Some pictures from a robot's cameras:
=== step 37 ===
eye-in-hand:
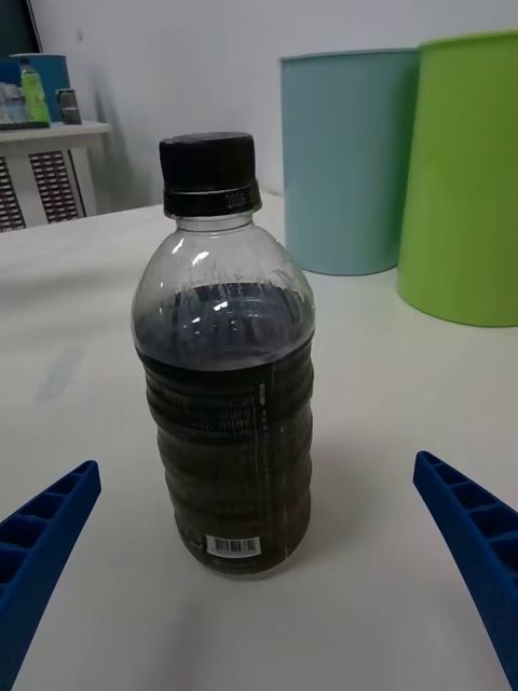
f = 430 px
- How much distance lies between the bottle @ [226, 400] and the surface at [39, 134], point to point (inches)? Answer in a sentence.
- distance from the bottle @ [226, 400] to the surface at [39, 134] is roughly 59.2 inches
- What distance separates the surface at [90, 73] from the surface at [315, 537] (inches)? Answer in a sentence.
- The surface at [90, 73] and the surface at [315, 537] are 84.9 inches apart.
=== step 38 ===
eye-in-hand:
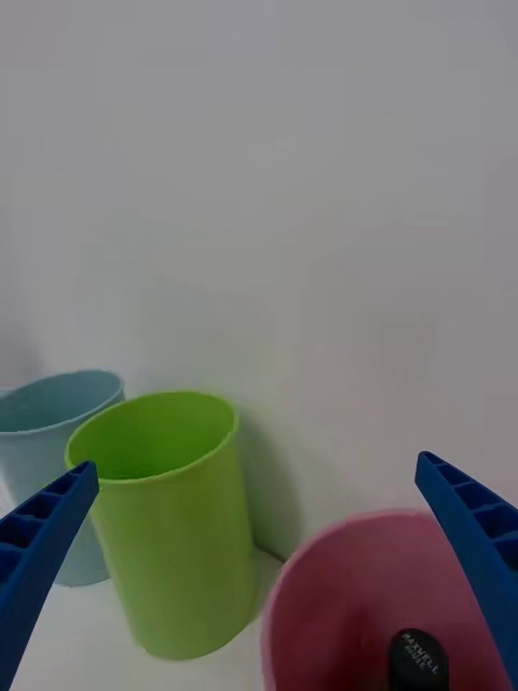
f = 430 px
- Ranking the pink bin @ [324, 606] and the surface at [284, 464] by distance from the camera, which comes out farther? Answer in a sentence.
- Checking the pink bin @ [324, 606] against the surface at [284, 464], the farther from the camera turns out to be the surface at [284, 464].
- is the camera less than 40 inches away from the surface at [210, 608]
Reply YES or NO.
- YES
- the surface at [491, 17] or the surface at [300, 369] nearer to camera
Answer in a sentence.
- Looking at the surface at [491, 17] and the surface at [300, 369], what sits nearer the lens is the surface at [491, 17].
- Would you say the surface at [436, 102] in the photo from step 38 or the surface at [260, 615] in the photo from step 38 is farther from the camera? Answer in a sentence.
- Of the surface at [436, 102] in the photo from step 38 and the surface at [260, 615] in the photo from step 38, the one with the larger depth is the surface at [260, 615] in the photo from step 38.
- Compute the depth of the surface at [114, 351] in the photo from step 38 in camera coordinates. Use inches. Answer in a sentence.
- The z-distance from the camera to the surface at [114, 351] in the photo from step 38 is 25.2 inches.
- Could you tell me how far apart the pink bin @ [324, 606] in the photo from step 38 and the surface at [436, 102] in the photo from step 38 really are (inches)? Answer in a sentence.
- Measured in 3D, the distance from the pink bin @ [324, 606] in the photo from step 38 to the surface at [436, 102] in the photo from step 38 is 12.6 inches.
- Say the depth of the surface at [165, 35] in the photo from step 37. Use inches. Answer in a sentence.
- In camera coordinates, the surface at [165, 35] in the photo from step 37 has a depth of 42.5 inches.
